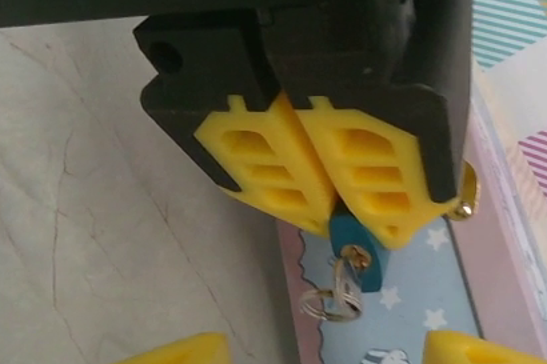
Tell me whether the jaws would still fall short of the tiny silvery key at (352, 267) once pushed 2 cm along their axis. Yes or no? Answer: Yes.
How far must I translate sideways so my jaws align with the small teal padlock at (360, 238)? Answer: Right: 0.9 cm.
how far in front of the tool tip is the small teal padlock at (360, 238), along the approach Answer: Around 3.8 cm.
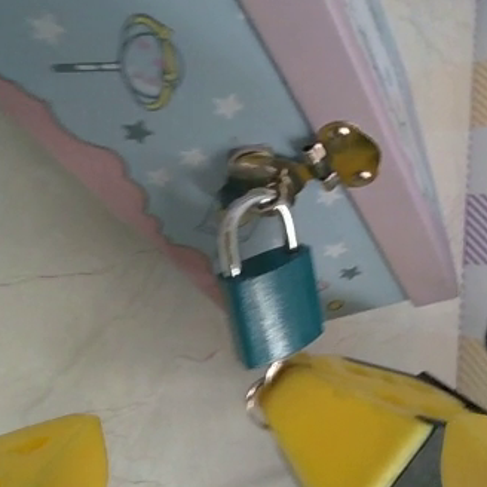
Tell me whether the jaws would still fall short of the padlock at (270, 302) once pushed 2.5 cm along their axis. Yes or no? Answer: Yes.
